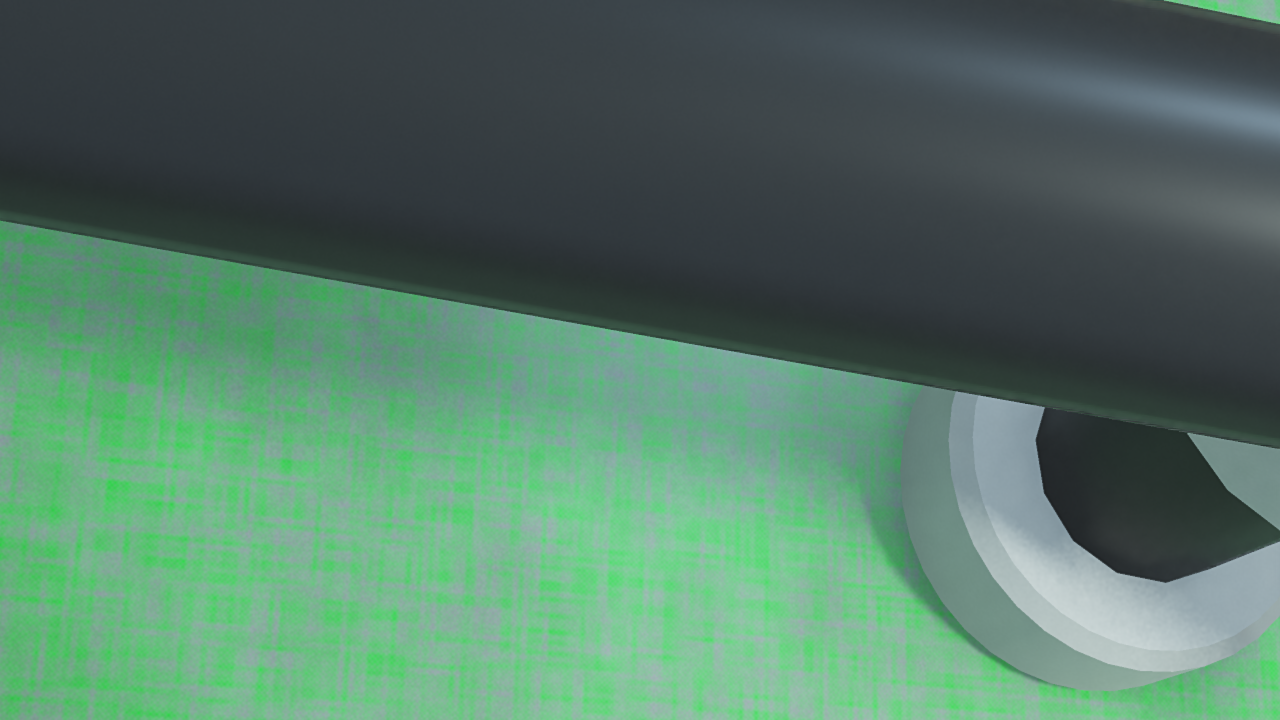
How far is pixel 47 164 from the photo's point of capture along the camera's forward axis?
0.798 ft

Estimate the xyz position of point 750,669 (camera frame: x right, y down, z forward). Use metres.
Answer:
(0.025, 0.070, 0.475)

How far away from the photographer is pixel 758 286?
0.252 metres

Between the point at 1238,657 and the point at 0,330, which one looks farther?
the point at 1238,657

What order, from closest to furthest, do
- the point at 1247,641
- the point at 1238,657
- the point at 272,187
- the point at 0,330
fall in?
the point at 272,187 → the point at 0,330 → the point at 1247,641 → the point at 1238,657

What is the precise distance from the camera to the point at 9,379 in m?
0.446

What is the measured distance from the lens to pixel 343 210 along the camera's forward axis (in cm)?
24.6

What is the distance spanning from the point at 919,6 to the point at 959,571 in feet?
0.802

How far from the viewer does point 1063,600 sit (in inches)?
18.25

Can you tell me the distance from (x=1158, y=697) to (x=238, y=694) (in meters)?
0.217

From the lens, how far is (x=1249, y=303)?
255 millimetres

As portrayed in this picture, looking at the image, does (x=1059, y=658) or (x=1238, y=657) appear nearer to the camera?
(x=1059, y=658)

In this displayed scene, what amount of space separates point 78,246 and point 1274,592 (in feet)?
0.916

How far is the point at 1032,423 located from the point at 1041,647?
0.165 feet

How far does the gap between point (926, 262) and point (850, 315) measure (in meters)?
0.012

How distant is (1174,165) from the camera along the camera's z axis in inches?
9.85

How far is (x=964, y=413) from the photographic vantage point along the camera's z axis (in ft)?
1.550

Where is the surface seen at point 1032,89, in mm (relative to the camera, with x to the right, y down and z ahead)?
(47, -32, 250)

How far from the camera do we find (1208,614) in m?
0.473

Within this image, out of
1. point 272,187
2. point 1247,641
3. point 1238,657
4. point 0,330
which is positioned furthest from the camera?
point 1238,657

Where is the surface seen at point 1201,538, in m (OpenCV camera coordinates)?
(0.117, 0.037, 0.438)

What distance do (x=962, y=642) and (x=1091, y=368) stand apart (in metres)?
0.240

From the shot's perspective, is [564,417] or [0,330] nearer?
[0,330]
